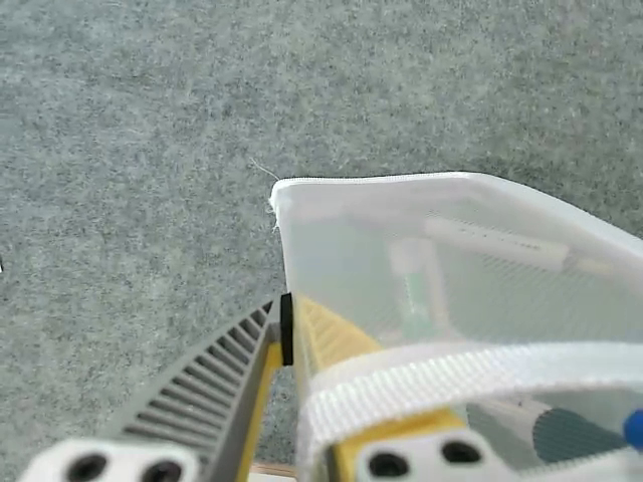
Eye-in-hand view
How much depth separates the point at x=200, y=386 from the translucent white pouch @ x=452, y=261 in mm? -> 155 mm.
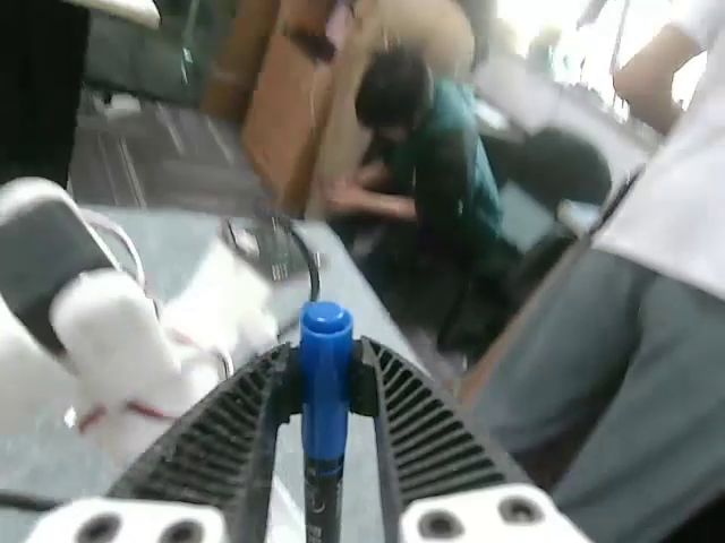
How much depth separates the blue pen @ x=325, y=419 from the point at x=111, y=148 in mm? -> 1654 mm.
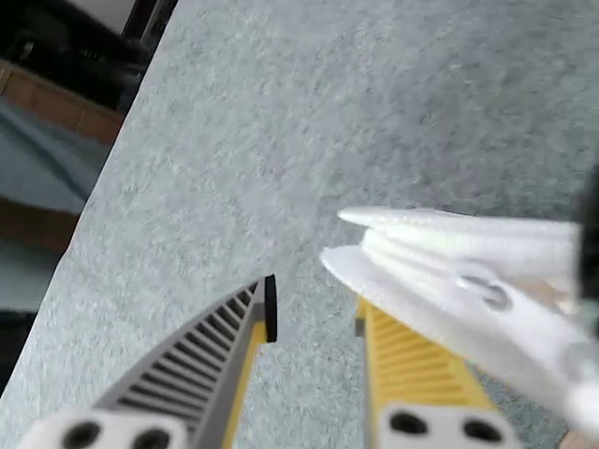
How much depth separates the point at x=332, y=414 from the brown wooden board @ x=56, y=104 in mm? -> 917 mm.
